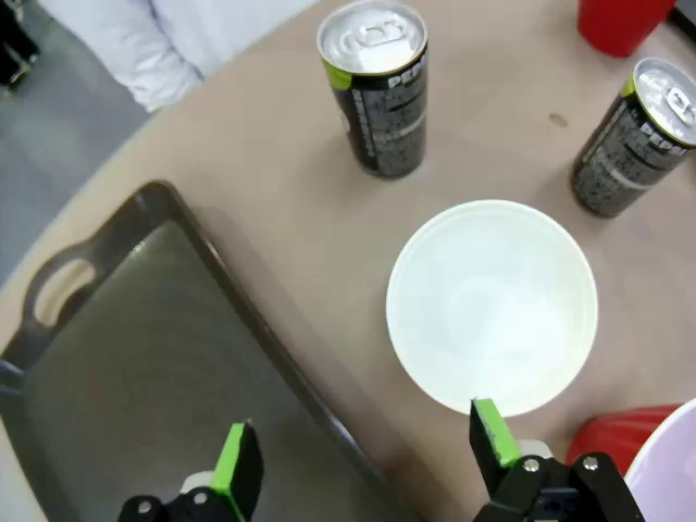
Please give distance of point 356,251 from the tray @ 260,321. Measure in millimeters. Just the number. 78
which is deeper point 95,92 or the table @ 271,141 point 95,92
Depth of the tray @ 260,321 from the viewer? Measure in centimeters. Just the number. 22.1
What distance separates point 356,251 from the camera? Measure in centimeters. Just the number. 25.5
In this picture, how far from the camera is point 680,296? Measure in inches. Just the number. 9.3
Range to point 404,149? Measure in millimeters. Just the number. 235
